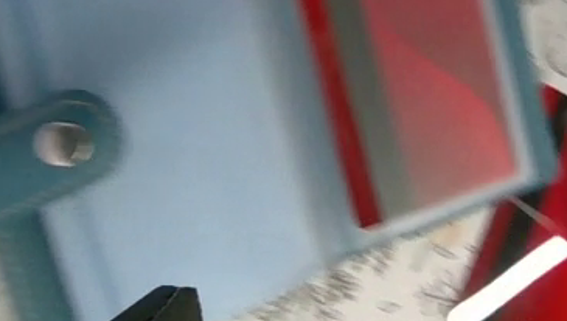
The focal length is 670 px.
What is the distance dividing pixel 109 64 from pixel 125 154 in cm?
2.1

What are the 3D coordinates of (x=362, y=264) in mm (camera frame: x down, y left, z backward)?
(31, -24, -205)

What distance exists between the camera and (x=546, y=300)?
22.3 cm

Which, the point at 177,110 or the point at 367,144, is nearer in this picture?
the point at 177,110

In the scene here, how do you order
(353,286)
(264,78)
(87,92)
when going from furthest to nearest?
1. (353,286)
2. (264,78)
3. (87,92)

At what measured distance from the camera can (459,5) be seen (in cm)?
18.9

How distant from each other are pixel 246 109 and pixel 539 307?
0.124 m

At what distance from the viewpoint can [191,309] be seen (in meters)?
0.103

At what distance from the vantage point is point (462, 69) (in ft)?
0.629

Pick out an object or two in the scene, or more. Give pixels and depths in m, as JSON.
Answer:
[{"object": "red card", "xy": [424, 61], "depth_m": 0.189}]

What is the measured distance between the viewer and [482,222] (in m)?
0.213

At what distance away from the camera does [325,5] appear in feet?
0.592

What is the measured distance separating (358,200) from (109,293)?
0.068 metres

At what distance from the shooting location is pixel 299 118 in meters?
0.182

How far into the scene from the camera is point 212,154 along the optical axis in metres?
0.170

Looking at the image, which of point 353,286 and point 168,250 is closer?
point 168,250

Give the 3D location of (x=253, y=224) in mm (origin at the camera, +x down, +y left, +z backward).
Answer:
(16, 7, -176)

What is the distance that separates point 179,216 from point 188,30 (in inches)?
1.76
